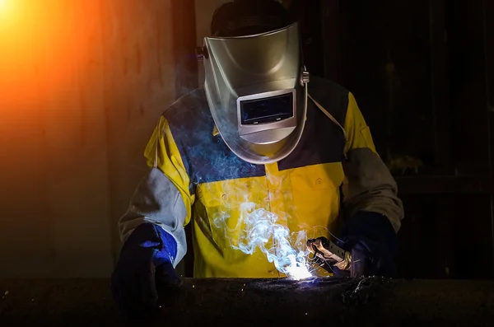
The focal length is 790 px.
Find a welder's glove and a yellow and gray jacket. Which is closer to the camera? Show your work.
Welder's glove: at (144, 271), depth ~ 182.2 cm
Yellow and gray jacket: at (274, 189), depth ~ 216.9 cm
Compare the depths: 182.2 < 216.9
Answer: welder's glove
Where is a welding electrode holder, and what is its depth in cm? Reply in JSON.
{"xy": [330, 253], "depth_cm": 191.1}
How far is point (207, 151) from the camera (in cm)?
219.7
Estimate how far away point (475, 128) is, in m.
2.75
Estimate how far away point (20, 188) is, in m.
2.54
